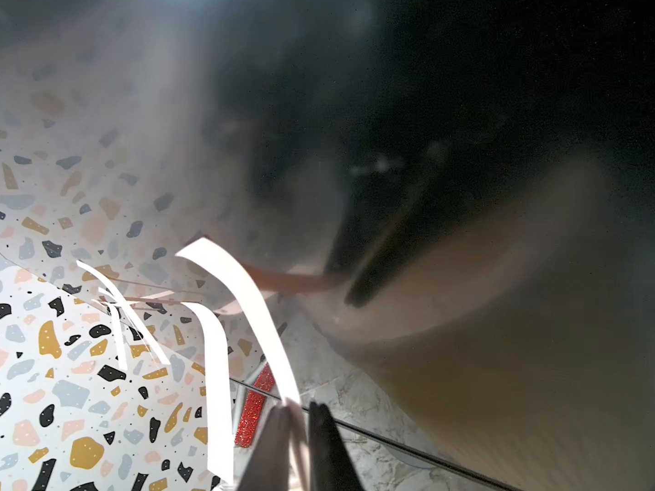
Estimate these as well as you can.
which is nearer, the surface at x=295, y=466 or the surface at x=142, y=369
1. the surface at x=142, y=369
2. the surface at x=295, y=466
2
From the viewpoint of this shot, is the surface at x=213, y=372 under 2 inches away?
1. Yes
2. No
2
The surface at x=263, y=466 — depth?
1. 2.6 inches
2. 1.2 inches
3. 5.8 inches
1
How much distance lies between the surface at x=25, y=329 and the surface at x=142, y=369, point to point?
1. 9.8 inches
2. 20.1 inches
1
